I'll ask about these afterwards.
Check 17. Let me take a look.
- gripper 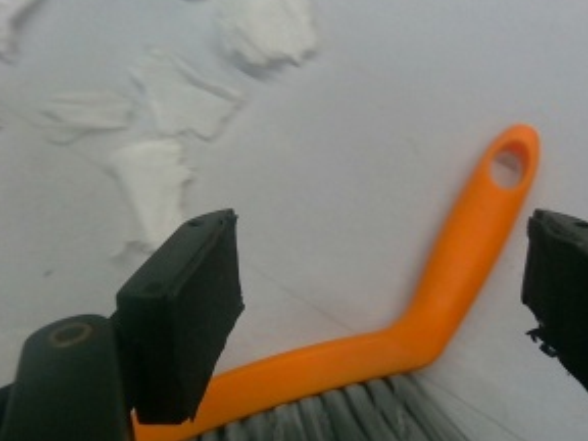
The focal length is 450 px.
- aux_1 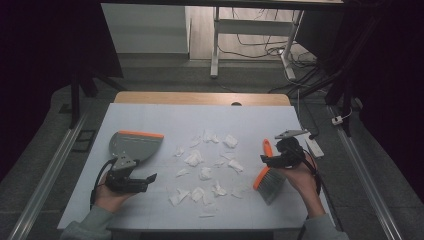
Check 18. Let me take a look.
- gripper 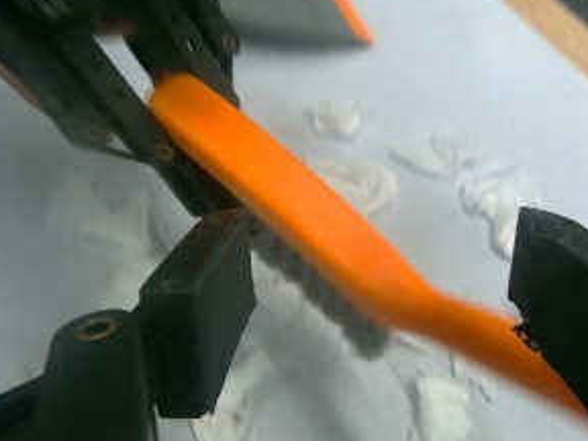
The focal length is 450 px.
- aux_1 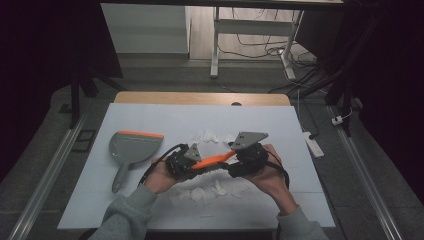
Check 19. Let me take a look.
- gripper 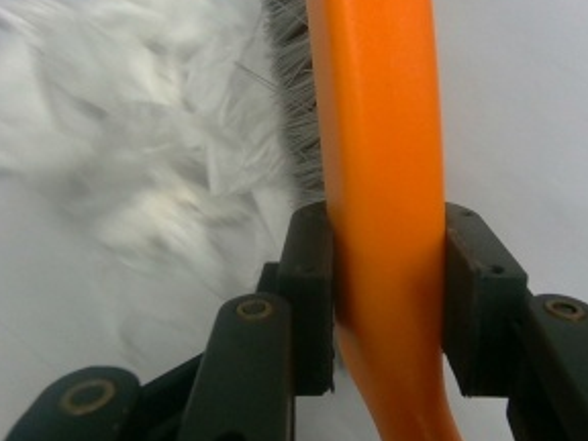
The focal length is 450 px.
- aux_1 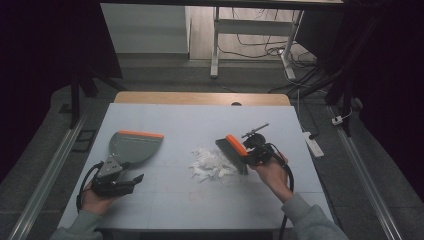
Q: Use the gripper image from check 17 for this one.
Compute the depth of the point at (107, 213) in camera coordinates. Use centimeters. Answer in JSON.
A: {"value_cm": 19.8}
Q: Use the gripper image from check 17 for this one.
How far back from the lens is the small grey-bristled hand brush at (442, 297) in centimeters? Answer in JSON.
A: {"value_cm": 16.3}
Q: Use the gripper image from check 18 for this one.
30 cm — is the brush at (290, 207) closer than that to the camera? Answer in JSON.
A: {"value": true}
